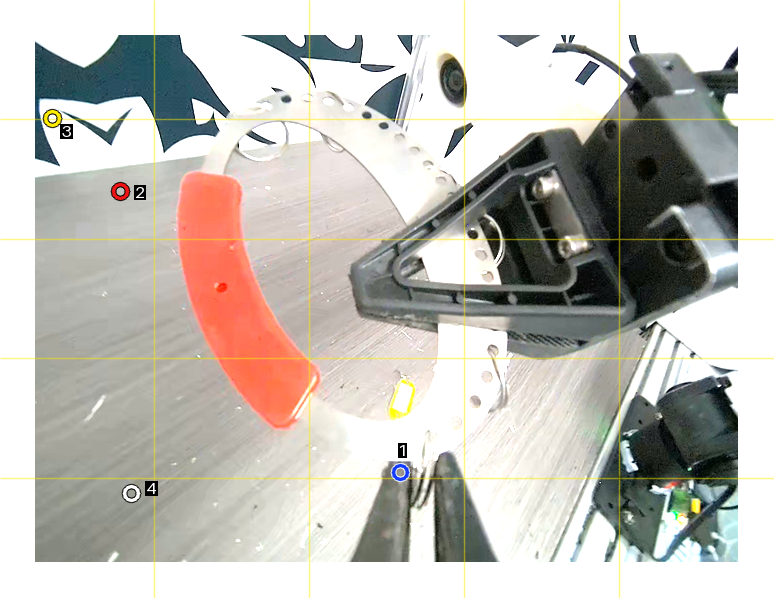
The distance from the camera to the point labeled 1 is 8.7 centimetres.
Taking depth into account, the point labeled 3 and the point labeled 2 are 10.7 centimetres apart.
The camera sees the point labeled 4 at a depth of 29.4 centimetres.
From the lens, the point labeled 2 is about 48.8 centimetres away.
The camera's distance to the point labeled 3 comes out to 46.8 centimetres.
